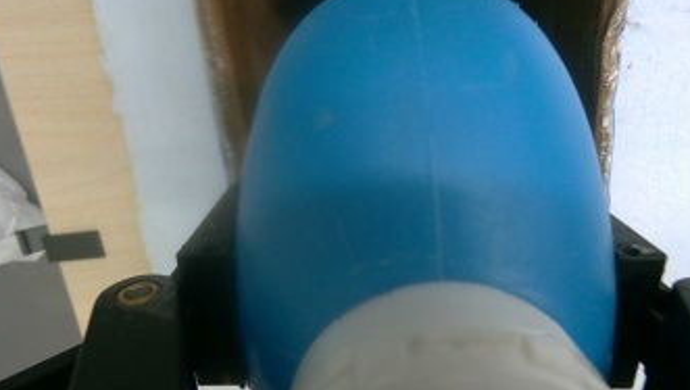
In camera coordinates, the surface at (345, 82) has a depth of 7 cm.
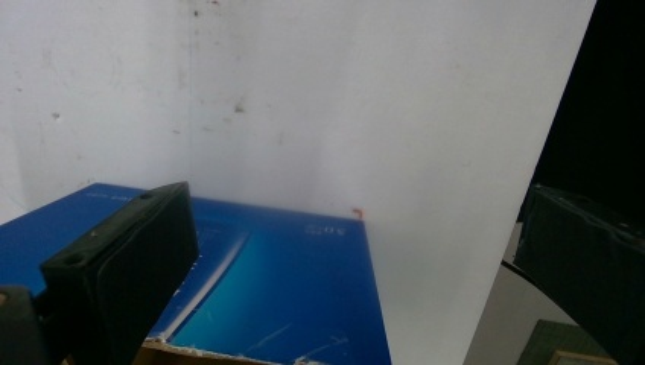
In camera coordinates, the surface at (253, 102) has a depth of 27 cm.
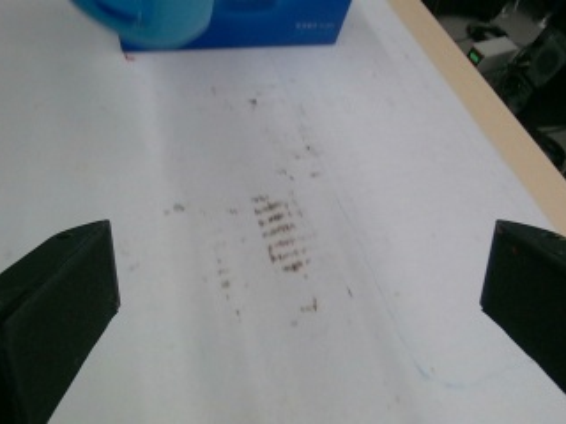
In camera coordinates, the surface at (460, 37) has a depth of 178 cm.
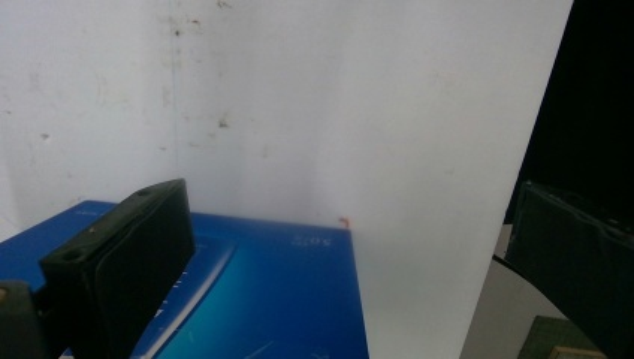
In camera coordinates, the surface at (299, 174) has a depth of 28 cm.
